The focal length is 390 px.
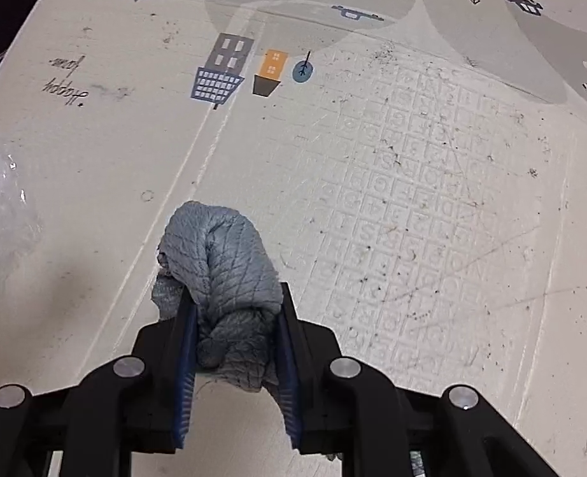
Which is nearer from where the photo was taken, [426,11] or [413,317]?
[413,317]

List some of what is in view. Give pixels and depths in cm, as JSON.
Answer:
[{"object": "play mat", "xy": [427, 233], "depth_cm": 37.1}, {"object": "grey cloth wad", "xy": [220, 271], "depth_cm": 11.3}]

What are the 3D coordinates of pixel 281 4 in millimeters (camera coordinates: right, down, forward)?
(-9, -348, 512)

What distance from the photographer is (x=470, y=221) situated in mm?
375

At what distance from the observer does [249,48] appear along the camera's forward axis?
46.6 cm

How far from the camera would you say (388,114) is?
0.423m

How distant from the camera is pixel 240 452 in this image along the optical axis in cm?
29.0

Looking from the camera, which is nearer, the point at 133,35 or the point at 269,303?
the point at 269,303

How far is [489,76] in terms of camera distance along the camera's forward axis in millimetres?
461

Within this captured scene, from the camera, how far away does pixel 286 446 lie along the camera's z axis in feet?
0.964

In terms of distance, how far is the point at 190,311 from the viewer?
0.107m

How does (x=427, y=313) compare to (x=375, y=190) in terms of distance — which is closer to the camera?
(x=427, y=313)

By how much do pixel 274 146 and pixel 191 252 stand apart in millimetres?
309

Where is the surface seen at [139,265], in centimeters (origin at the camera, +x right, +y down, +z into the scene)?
(-14.5, 2.8, 34.9)

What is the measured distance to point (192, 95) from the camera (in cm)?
43.3

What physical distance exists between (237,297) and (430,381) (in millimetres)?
272

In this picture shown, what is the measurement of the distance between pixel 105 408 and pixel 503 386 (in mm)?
357

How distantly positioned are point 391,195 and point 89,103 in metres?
0.387
